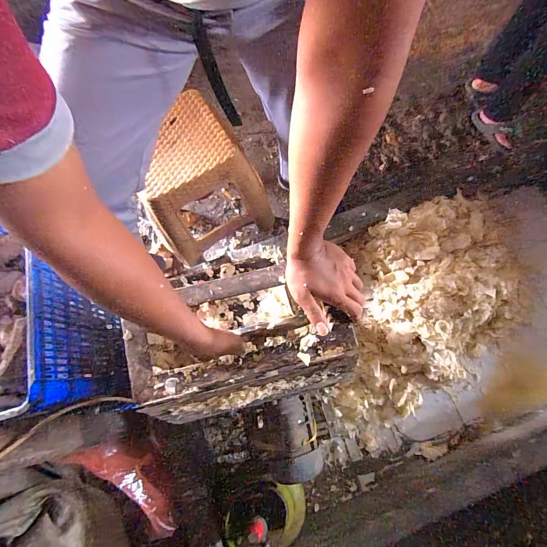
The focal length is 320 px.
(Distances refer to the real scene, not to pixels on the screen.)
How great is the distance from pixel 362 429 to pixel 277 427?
1.391 ft

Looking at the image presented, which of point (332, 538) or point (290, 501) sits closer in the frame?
point (290, 501)

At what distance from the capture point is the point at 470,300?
104.4 cm

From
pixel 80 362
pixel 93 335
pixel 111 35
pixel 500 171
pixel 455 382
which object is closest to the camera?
pixel 111 35

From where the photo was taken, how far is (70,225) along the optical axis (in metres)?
0.32

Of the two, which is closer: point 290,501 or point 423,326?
point 290,501

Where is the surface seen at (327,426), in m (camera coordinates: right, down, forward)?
(0.175, 0.495, 1.005)

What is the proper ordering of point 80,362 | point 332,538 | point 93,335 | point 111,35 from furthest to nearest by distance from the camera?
point 332,538, point 93,335, point 80,362, point 111,35

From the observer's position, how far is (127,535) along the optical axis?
1.00 meters

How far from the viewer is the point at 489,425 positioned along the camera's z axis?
47.63 inches

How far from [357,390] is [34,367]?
3.103ft

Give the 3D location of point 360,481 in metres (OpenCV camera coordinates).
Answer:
(0.309, 0.736, 1.084)

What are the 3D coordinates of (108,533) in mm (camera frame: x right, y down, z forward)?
(-502, 798, 981)

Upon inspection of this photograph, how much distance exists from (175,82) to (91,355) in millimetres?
682

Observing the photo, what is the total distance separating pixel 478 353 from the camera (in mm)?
1175

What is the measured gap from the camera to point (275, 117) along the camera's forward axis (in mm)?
827

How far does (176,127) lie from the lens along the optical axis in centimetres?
93.6

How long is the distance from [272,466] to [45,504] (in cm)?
64.4

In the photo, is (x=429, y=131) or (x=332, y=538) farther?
(x=429, y=131)

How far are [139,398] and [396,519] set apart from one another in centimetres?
107.7

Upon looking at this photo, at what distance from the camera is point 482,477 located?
1080mm

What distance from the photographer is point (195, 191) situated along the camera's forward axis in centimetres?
90.5

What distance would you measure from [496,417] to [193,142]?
1.49 metres
